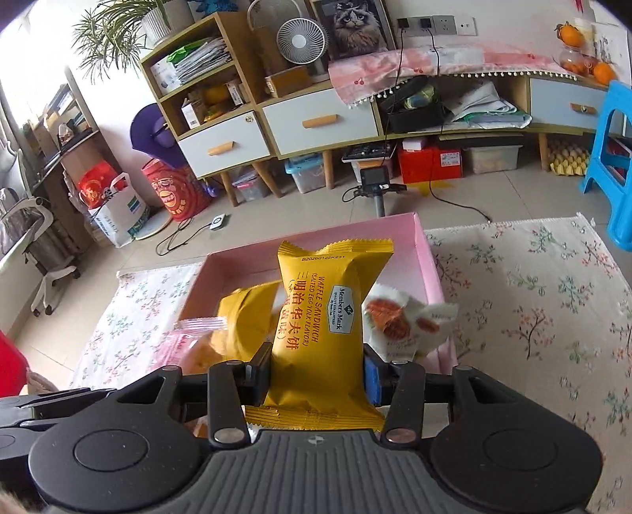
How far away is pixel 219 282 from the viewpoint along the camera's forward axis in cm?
35.6

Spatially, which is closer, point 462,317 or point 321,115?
point 462,317

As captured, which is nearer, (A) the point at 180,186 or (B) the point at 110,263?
(A) the point at 180,186

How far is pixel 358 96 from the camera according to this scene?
79.4cm

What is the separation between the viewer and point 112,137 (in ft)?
4.25

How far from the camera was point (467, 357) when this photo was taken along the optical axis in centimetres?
21.4

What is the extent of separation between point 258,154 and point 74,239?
70.93 inches

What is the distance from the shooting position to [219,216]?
4.021 ft

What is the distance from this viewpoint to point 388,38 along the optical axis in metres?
0.80

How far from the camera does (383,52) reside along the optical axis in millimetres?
757

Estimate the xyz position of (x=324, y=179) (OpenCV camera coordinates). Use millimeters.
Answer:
(26, -395, 1120)

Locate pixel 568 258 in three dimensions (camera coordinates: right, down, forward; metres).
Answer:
(0.278, -0.023, 0.236)

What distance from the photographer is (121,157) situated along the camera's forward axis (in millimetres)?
1397

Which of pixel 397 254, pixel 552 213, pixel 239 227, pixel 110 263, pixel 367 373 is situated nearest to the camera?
pixel 367 373

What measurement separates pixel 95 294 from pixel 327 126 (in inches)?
55.48

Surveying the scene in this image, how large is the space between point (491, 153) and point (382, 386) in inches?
42.67

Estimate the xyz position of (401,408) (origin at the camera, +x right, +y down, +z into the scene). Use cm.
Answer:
(2.1, 3.3, 6.8)

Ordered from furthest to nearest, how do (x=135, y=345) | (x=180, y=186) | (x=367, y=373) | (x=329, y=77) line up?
(x=180, y=186) > (x=329, y=77) > (x=135, y=345) > (x=367, y=373)

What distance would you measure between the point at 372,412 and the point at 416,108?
93.1cm

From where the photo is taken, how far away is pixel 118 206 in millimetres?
1336

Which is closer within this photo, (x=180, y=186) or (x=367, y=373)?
(x=367, y=373)

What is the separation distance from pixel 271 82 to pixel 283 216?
50.3 cm

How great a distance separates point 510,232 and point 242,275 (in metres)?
0.33
